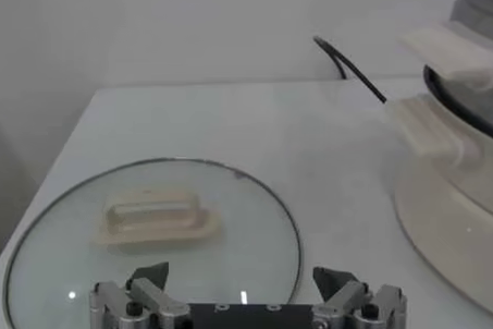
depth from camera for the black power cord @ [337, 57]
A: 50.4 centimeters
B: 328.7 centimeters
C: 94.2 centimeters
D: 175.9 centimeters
A
